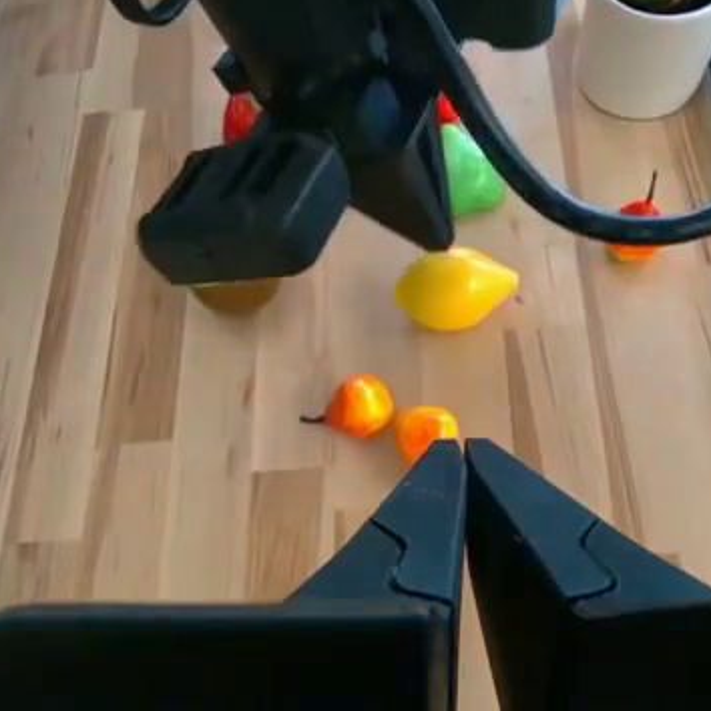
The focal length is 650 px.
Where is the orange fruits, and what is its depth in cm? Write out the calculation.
Position in the image: (358, 406)
Edges: (337, 429), (385, 383)
Span in pixels = √((385 - 337)² + (429 - 383)²) = 66 px
True span ≈ 3.2 cm
Distance from the camera = focal length · true span / span in pixels = 650 · 3.2 / 66 = 31.5 cm
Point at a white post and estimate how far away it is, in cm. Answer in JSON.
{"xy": [655, 61], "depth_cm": 34.3}
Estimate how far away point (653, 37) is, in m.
0.33
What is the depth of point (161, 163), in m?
0.41
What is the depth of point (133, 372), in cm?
36.2
